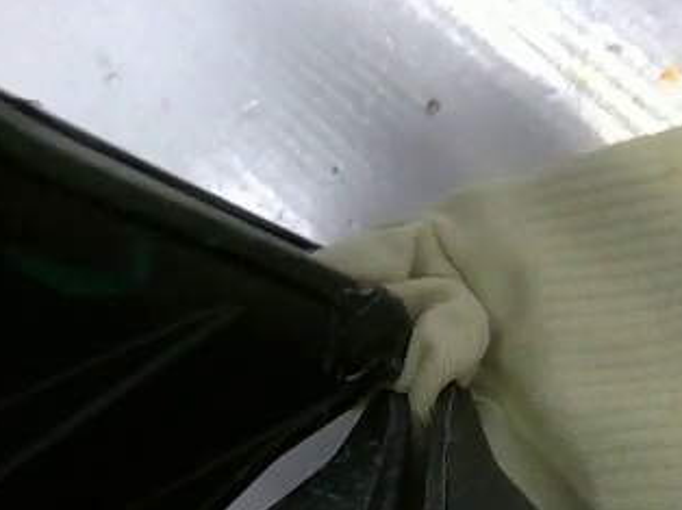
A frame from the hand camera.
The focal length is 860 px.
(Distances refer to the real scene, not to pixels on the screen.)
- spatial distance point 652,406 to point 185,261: 3.1 in
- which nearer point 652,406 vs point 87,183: point 87,183
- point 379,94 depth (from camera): 6.6 in
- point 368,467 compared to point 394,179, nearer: point 368,467
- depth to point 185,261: 4.1 in
